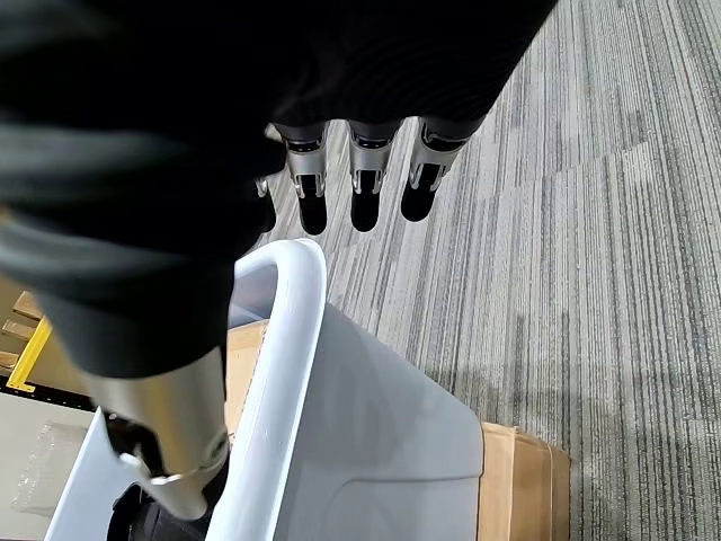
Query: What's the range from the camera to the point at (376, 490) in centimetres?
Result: 21.2 cm.
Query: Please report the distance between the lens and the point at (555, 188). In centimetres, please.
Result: 70.6 cm.
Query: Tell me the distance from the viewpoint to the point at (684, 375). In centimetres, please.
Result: 45.5 cm.
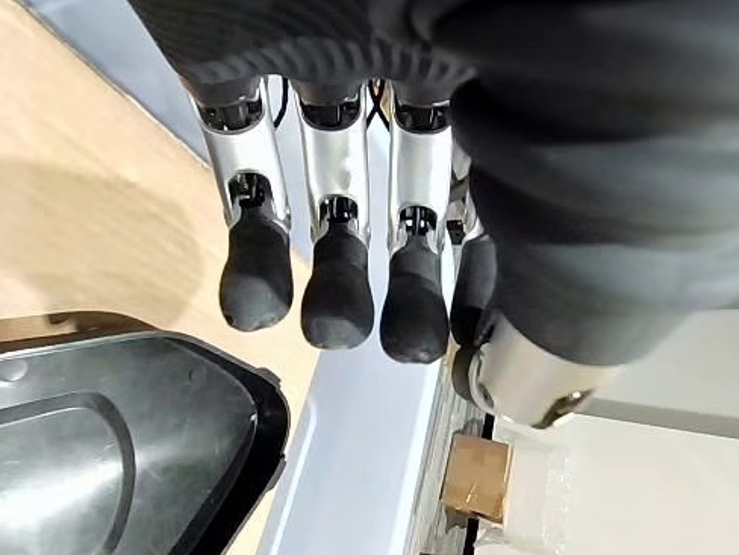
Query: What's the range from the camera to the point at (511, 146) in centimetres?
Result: 6.2 cm.
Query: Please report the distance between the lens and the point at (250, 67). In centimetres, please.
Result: 9.1 cm.
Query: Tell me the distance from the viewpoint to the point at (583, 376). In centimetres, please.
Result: 9.0 cm.
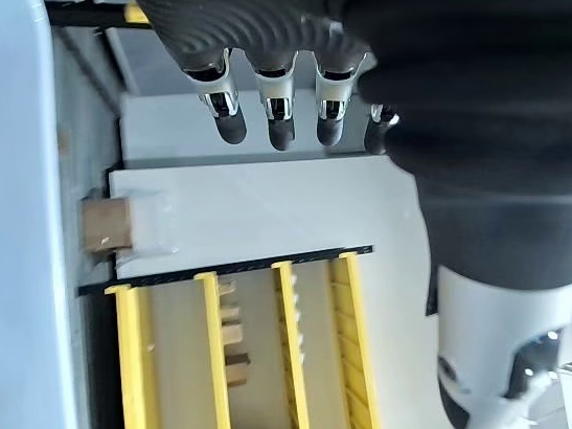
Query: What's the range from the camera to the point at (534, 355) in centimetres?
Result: 8.1 cm.
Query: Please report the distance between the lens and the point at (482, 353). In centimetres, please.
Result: 8.6 cm.
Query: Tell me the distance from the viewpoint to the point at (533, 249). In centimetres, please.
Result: 6.9 cm.
